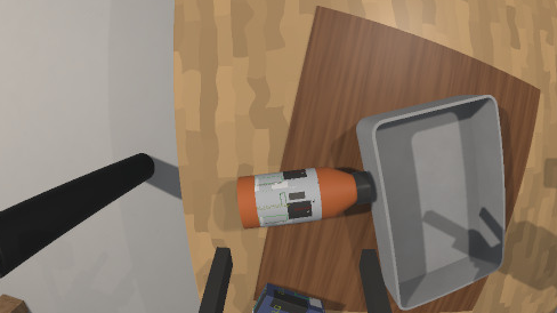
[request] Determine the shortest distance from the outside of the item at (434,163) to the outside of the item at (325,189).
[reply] 0.2 in
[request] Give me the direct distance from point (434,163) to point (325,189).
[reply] 5.2 in
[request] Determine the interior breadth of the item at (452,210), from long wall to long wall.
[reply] 5.2 in
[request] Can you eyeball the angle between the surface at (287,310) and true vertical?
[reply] 89°
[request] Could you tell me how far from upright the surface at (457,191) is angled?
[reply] 90°
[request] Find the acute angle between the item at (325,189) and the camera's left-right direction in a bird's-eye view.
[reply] 7°
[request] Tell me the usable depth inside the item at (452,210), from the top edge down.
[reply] 1.8 in
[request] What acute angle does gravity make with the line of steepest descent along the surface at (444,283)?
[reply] 0°
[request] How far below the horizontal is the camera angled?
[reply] 80°
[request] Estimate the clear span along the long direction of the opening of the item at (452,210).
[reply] 7.7 in
